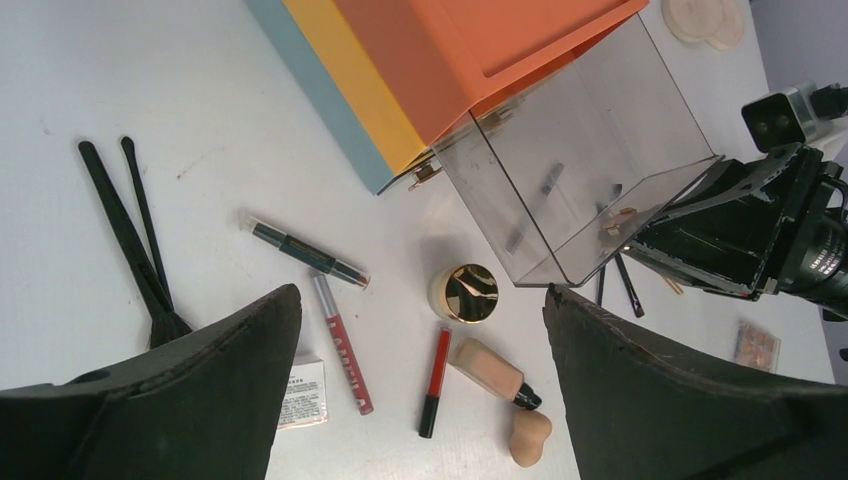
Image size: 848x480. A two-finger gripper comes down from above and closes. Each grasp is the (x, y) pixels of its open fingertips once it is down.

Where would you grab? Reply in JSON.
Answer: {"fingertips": [[103, 252], [157, 232]]}

